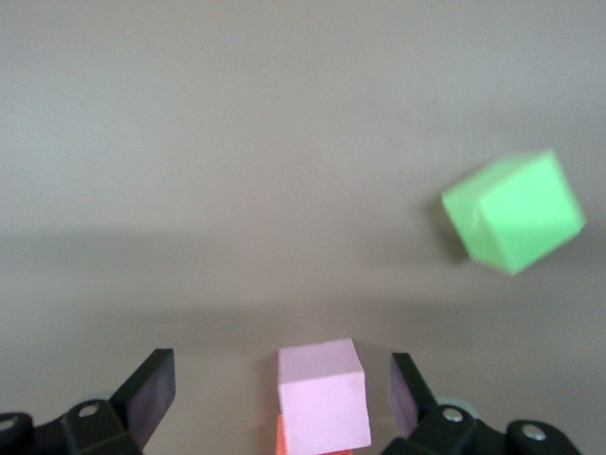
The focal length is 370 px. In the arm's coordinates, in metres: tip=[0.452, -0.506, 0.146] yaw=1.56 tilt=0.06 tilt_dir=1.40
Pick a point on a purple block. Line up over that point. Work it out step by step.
Purple block: pixel (320, 376)
Where the gripper would land: (284, 288)
Offset right in the picture ≈ 0.025 m
Offset up in the picture ≈ -0.051 m
Picture right, in the arm's axes = (cos(yaw), sin(yaw)) = (cos(1.56), sin(1.56)) = (0.011, 1.000)
Picture up, in the arm's axes = (-sin(yaw), cos(yaw)) = (-1.000, 0.011)
Move = offset right × picture right + offset up × picture up = 0.025 × (0.011, 1.000) + (-0.051) × (-1.000, 0.011) = (0.051, 0.024) m
Goal = tip + move = (0.452, -0.506) + (0.051, 0.024) = (0.503, -0.482) m
Length of the move = √(0.051² + 0.024²) = 0.056 m
Lined up before moving (within 0.02 m)? 0.056 ≥ 0.02, so no
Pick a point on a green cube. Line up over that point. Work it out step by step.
Green cube: pixel (514, 210)
Where the gripper would land: (284, 288)
Offset right in the picture ≈ 0.156 m
Offset up in the picture ≈ 0.065 m
Picture right, in the arm's axes = (cos(yaw), sin(yaw)) = (cos(1.56), sin(1.56)) = (0.011, 1.000)
Picture up, in the arm's axes = (-sin(yaw), cos(yaw)) = (-1.000, 0.011)
Move = offset right × picture right + offset up × picture up = 0.156 × (0.011, 1.000) + 0.065 × (-1.000, 0.011) = (-0.063, 0.157) m
Goal = tip + move = (0.452, -0.506) + (-0.063, 0.157) = (0.389, -0.349) m
Length of the move = √((-0.063)² + 0.157²) = 0.169 m
Lined up before moving (within 0.02 m)? 0.169 ≥ 0.02, so no
